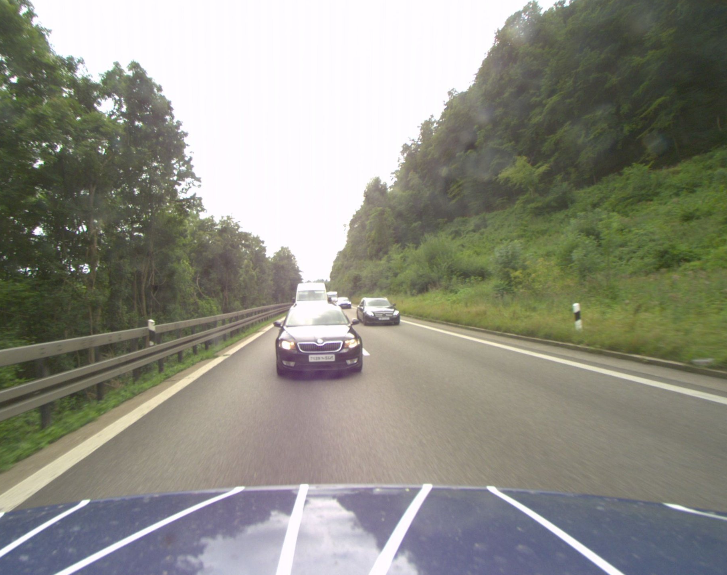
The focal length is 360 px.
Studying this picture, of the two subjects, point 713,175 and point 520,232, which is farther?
point 520,232

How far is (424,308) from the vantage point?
26.1 m

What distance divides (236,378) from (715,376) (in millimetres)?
8561

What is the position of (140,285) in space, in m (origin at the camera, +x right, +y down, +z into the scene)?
(-13.39, -0.15, 19.88)

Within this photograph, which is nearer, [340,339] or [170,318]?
[340,339]

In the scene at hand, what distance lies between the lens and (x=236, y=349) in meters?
12.3

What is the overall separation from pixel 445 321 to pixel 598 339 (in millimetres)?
9689

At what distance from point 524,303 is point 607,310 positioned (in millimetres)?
3276

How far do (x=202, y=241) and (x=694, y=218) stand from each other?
3859 cm

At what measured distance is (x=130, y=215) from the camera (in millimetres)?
17519

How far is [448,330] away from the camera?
1711 cm

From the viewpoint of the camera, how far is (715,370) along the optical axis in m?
7.06

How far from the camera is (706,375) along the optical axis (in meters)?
7.11

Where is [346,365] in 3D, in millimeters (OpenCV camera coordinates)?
(-479, 1883, 8803)

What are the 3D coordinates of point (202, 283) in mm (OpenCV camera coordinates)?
(-14227, -342, 30014)

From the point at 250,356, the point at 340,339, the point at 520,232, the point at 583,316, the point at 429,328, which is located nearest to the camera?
the point at 340,339

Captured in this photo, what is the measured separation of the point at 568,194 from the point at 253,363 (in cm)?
6295

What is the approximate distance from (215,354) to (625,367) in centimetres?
1056

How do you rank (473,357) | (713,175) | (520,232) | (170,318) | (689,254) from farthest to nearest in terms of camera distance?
(520,232), (713,175), (689,254), (170,318), (473,357)

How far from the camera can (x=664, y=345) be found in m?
8.48

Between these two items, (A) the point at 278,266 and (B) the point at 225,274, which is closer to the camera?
(B) the point at 225,274

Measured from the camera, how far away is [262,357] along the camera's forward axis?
1051cm

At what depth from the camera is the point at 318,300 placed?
75.4 ft
